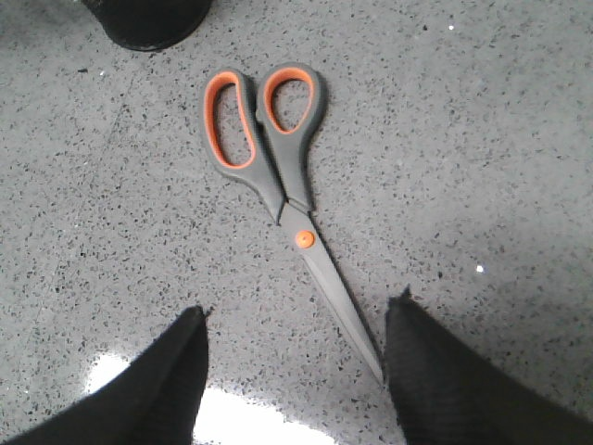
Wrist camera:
Prompt: For alignment with the scissors, what lateral step should the arm take?
Response: Left 0.5 in.

Prompt: How far from the camera would you say the scissors is?
Response: 10.4 in.

